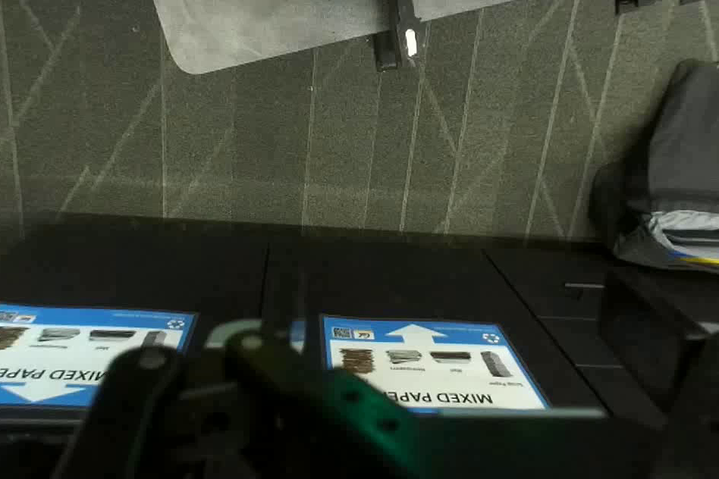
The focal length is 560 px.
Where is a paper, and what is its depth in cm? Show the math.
Pixel: (442, 364)
Opposite edges: (326, 361), (526, 370)
Span in pixels = √((526 - 326)² + (370 - 361)²) = 200 px
True span ≈ 27.7 cm
Distance = focal length × true span / span in pixels = 560 × 27.7 / 200 = 77.6 cm
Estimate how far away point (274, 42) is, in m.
0.445
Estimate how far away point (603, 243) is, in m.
1.316
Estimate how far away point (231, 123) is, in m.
1.196
